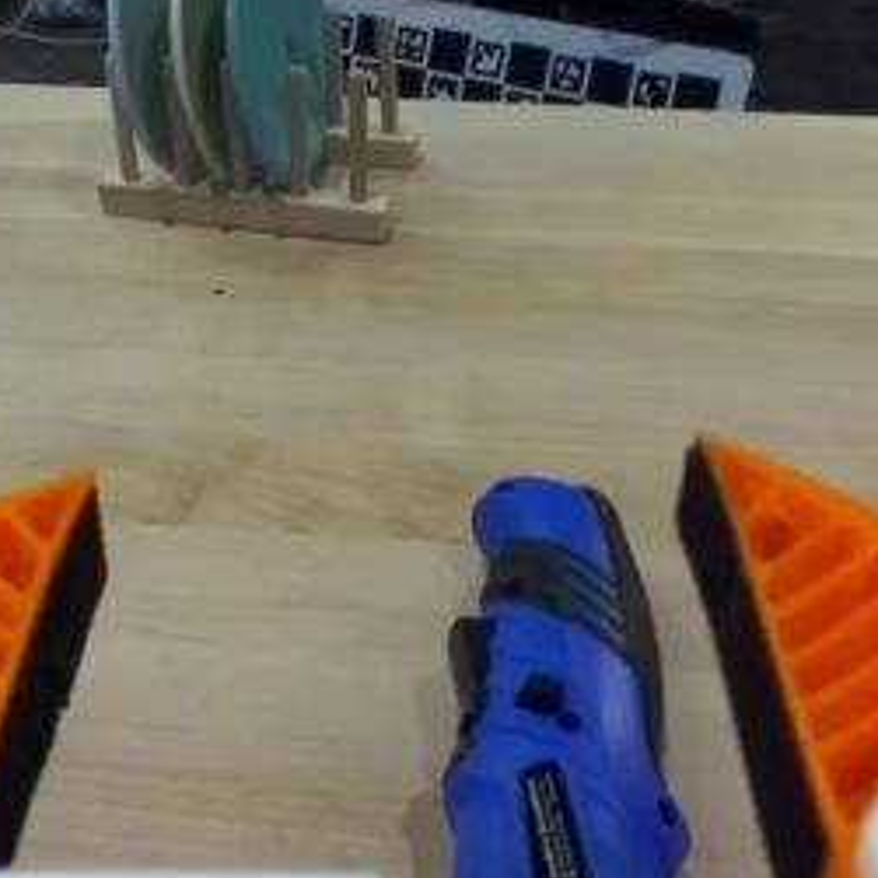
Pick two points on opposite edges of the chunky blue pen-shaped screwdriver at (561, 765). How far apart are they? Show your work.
Real span ≈ 5.0 cm
Endpoints: (449, 763), (663, 767)
Apparent span = √((663 − 449)² + (767 − 763)²) = 214 px
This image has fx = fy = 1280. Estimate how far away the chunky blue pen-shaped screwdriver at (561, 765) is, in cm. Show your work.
Depth = focal length × real span / apparent span = 1280 × 5.0 / 214 = 29.9 cm
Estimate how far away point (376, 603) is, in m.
0.386
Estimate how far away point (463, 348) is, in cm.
49.2
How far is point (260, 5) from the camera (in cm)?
51.2
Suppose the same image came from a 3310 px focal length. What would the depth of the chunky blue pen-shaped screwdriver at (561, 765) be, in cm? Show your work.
Depth = focal length × real span / apparent span = 3310 × 5.0 / 214 = 77.3 cm
